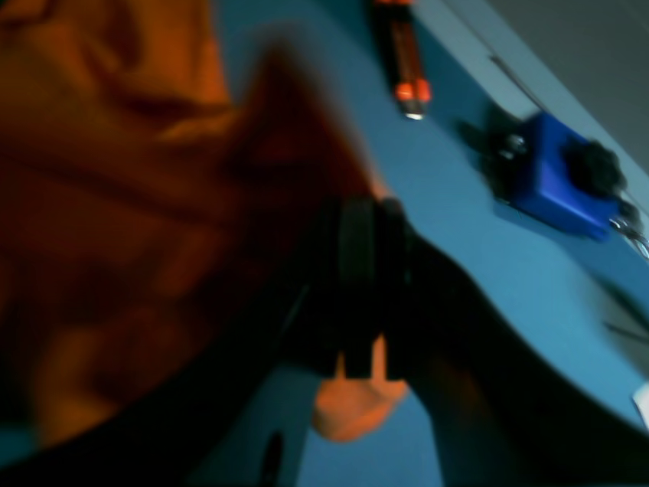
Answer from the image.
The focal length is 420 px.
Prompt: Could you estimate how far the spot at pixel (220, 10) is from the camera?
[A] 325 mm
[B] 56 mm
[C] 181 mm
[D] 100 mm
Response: A

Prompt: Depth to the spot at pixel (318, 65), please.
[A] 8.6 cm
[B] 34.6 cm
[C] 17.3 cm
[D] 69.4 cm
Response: B

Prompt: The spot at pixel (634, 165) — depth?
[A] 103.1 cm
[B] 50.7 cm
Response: B

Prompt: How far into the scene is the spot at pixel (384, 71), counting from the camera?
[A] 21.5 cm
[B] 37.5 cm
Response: B

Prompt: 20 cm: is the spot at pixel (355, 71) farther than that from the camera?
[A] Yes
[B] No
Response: A

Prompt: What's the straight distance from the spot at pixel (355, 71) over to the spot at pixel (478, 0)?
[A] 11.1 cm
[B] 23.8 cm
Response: B

